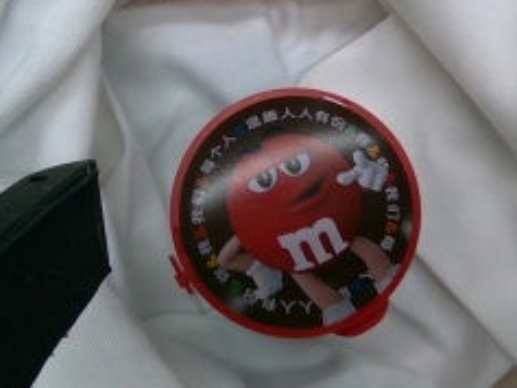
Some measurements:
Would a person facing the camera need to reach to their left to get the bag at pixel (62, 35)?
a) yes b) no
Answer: b
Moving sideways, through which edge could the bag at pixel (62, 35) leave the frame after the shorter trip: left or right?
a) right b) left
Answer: b
